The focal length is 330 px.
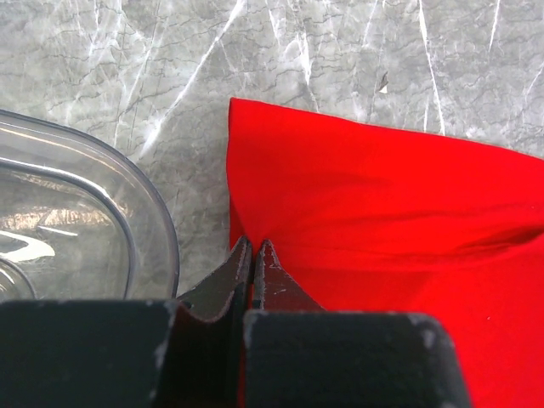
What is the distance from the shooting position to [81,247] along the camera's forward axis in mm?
176

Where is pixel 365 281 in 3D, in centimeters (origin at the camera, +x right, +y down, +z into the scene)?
(6.6, 5.3, 23.2)

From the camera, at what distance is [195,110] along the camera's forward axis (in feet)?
0.630

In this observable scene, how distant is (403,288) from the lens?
0.794ft

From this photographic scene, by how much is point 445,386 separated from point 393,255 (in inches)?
8.71

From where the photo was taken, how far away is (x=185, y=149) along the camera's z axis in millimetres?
191

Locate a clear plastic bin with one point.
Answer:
[144, 212]

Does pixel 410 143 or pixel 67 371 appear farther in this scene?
pixel 410 143

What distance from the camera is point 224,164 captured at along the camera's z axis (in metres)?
0.199

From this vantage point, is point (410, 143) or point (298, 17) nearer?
point (298, 17)

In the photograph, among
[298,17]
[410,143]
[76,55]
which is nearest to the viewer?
[76,55]

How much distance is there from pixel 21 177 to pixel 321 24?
0.196 m

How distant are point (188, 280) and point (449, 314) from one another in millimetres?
203

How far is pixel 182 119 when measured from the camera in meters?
0.190

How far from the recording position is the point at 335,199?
0.216 metres

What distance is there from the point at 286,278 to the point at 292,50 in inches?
6.48

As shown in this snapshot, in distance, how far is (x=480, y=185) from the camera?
25.1 cm

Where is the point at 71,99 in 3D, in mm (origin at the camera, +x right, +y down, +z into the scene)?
(-104, -56, 172)
